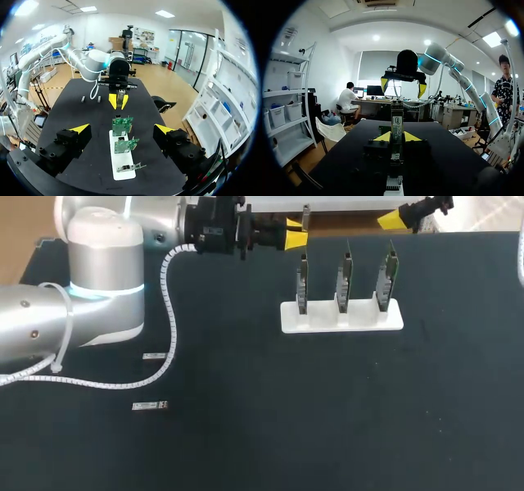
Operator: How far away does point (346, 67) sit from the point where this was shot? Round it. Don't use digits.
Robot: nine feet
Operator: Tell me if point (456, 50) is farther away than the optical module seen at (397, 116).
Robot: yes
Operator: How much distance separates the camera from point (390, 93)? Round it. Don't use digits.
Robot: ten feet
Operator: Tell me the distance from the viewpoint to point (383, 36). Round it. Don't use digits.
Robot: seven feet
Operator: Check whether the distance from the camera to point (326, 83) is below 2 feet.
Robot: no
